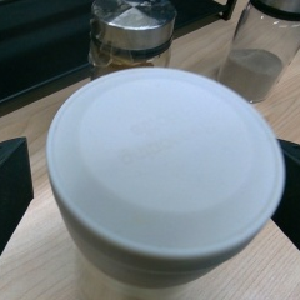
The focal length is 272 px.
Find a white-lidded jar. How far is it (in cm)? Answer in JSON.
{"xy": [165, 181], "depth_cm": 5.7}
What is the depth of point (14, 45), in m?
0.304
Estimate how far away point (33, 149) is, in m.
0.230
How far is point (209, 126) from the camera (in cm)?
6.7
